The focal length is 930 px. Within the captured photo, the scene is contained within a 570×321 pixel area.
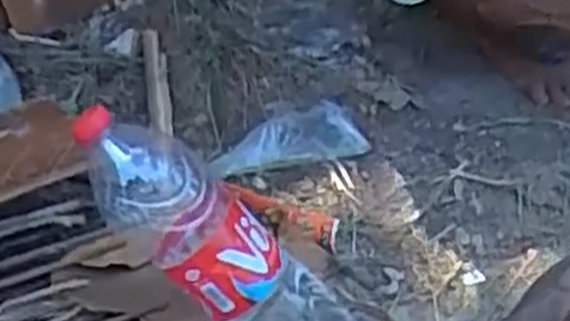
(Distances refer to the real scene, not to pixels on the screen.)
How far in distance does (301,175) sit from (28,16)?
2.033 feet

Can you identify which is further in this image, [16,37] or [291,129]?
[16,37]

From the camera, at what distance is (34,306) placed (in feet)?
2.662

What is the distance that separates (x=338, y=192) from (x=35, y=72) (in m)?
0.493

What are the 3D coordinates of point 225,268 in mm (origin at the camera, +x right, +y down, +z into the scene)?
(-46, 84, 724)

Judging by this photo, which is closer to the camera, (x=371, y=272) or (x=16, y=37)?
(x=371, y=272)

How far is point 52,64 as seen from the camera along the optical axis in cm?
124.8

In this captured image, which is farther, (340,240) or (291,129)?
(291,129)

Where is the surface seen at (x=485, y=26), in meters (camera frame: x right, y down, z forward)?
(0.244, -0.162, 1.125)

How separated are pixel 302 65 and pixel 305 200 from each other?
248mm

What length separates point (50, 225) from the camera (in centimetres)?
84.4

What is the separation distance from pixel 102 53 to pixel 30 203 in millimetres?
405

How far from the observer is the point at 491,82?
1161mm

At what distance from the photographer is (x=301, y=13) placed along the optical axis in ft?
4.279

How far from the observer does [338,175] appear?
1.024m

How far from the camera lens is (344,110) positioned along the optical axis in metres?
1.105

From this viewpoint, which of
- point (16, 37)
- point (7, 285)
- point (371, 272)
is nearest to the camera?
point (7, 285)

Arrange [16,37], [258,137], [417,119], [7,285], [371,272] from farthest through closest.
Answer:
[16,37], [417,119], [258,137], [371,272], [7,285]

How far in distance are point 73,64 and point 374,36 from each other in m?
0.393

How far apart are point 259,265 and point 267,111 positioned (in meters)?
0.370

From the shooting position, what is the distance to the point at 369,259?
36.79 inches

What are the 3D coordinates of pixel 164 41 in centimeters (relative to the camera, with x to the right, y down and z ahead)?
(-16.1, -15.9, 126.3)

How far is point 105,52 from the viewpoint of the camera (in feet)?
3.955
